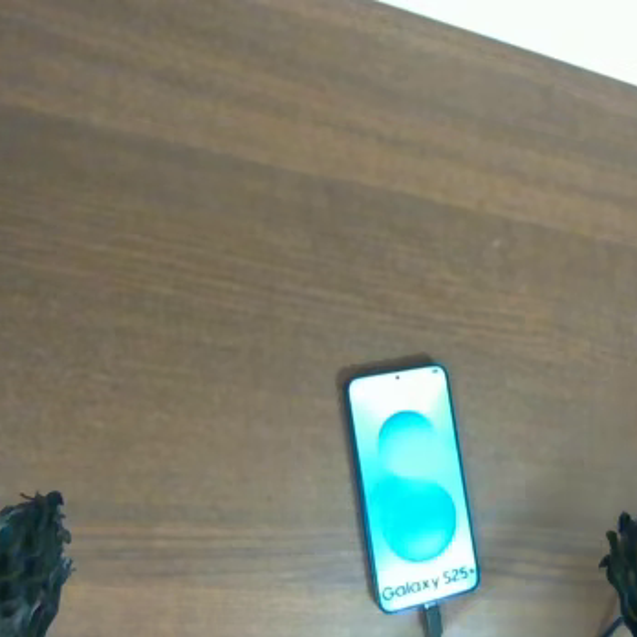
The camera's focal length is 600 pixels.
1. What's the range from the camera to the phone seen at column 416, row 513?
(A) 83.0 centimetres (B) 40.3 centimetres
(B) 40.3 centimetres
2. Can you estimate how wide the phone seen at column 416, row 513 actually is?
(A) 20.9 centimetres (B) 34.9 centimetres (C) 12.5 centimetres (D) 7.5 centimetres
(D) 7.5 centimetres
